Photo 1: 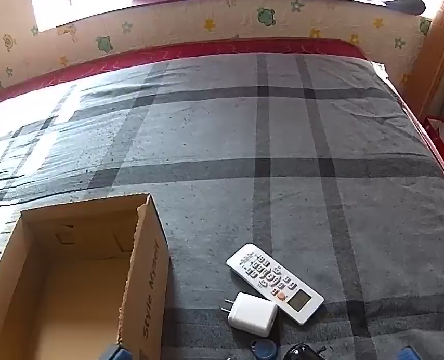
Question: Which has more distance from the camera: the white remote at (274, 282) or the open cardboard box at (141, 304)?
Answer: the white remote

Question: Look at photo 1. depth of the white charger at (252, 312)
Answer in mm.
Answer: 349mm

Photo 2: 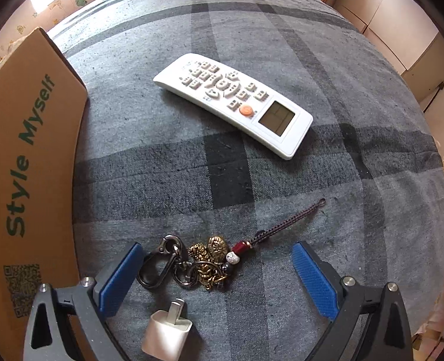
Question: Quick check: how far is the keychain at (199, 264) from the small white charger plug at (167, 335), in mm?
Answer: 52mm

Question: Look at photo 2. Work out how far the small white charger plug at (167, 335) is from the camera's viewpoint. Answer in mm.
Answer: 76mm

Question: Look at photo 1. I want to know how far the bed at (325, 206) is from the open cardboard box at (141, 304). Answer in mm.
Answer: 323mm

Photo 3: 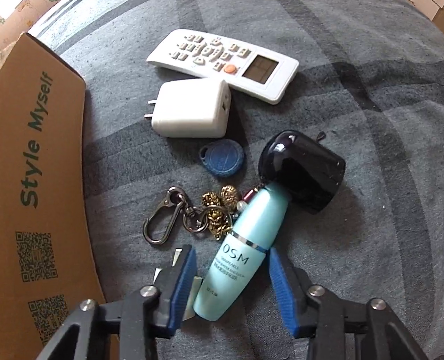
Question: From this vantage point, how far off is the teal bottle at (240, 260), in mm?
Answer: 111mm

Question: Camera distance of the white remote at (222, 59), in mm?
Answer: 151mm

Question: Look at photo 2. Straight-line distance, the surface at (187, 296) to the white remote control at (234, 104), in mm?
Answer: 136mm

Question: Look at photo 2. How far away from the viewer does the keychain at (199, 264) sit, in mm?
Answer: 105mm

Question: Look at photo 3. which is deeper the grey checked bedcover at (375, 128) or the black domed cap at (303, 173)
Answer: the grey checked bedcover

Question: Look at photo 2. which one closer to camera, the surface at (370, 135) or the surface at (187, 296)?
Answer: the surface at (187, 296)

